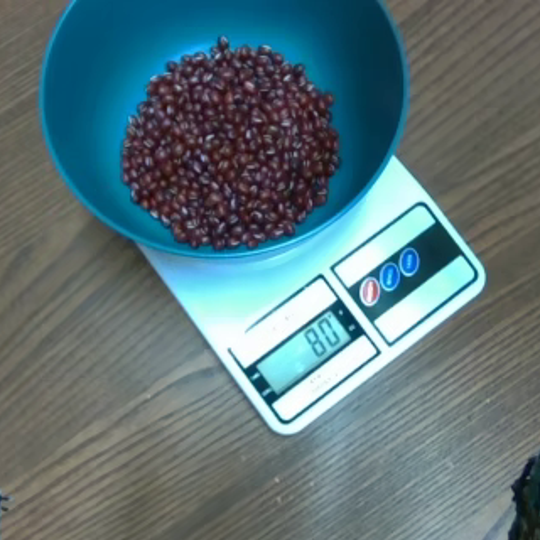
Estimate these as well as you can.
- How far must you still advance to be level with the blue bowl @ (117, 39)?
- 0.246 m
- Distance and direction, both horizontal and vertical, from the gripper's aim to the blue bowl @ (117, 39)?
- 0.074 m left, 0.072 m up
- Give the depth of the white scale @ (309, 313) relative to the camera.
- 0.307 m
- Where does the white scale @ (309, 313) sit laterally compared with the fingertips?
- 0.028 m right
